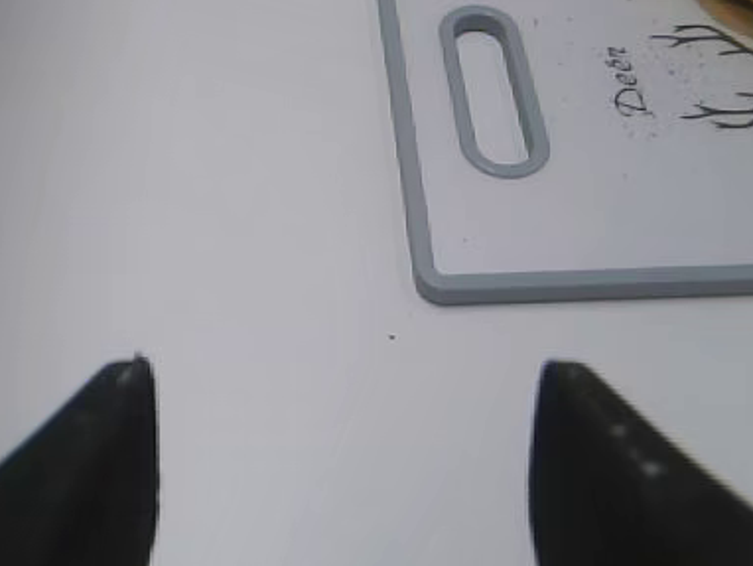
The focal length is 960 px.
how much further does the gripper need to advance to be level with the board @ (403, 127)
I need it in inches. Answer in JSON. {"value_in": 12.7}
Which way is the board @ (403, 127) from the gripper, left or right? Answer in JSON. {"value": "right"}
